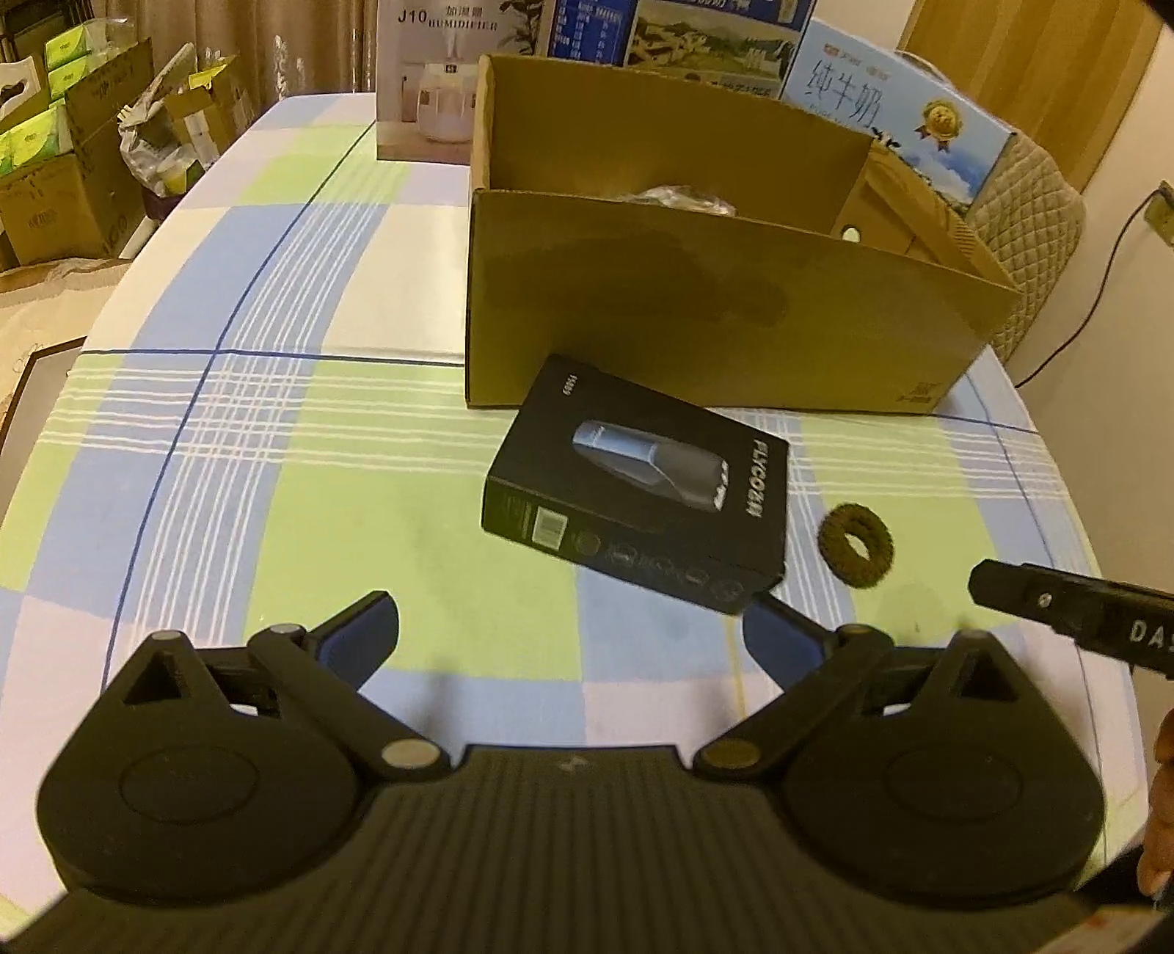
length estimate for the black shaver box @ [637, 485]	12.6 cm
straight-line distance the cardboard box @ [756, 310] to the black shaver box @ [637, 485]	10.6 cm
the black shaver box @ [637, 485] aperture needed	8.6 cm
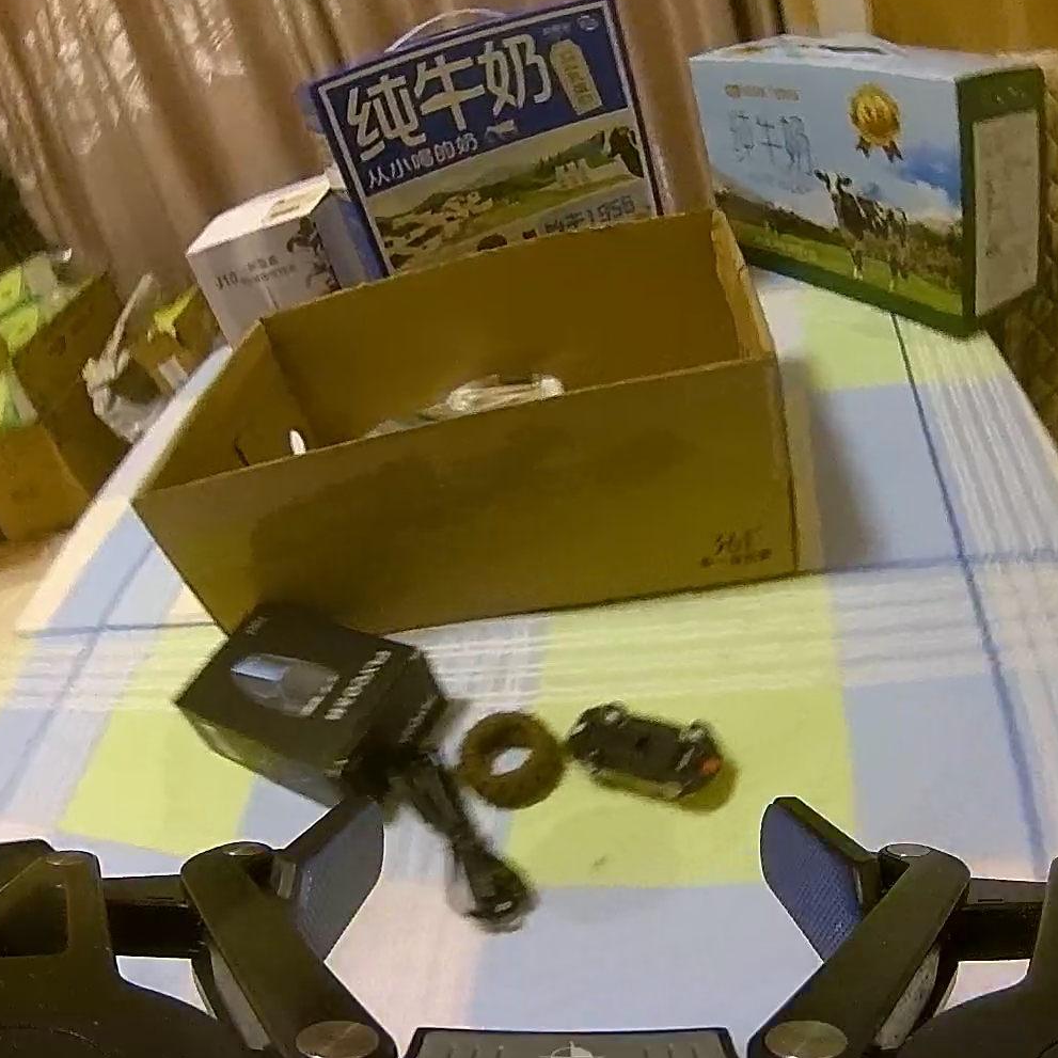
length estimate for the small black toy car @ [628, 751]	6.7 cm
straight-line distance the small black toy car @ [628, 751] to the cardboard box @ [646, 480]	12.3 cm
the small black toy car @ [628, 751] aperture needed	3.1 cm
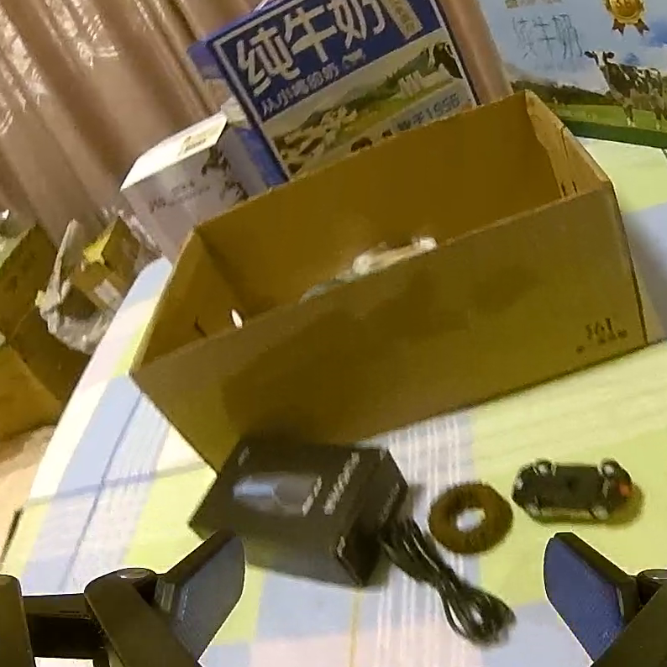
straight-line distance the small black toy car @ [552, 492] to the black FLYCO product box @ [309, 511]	14.2 cm
